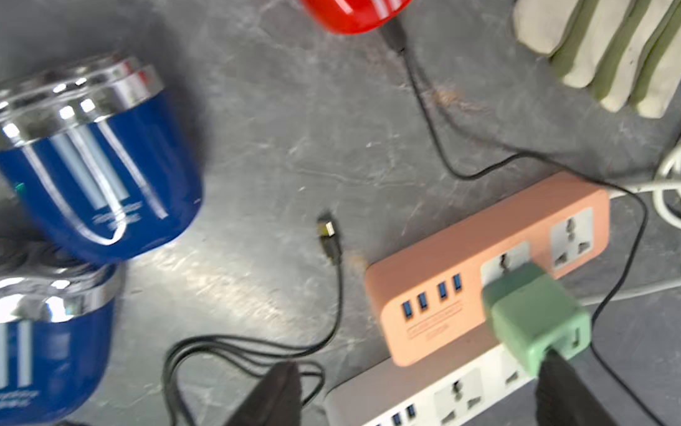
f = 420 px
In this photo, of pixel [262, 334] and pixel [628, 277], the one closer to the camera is pixel [262, 334].
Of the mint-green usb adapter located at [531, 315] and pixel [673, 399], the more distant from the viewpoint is pixel [673, 399].
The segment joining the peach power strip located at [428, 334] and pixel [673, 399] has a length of 406 millimeters.
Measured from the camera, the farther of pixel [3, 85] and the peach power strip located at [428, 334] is the peach power strip located at [428, 334].
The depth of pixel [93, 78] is 151 millimeters.
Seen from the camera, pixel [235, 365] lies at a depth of 251 millimeters.
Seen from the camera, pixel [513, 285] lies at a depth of 232 millimeters.
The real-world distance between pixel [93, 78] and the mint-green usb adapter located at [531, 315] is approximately 214 millimeters.
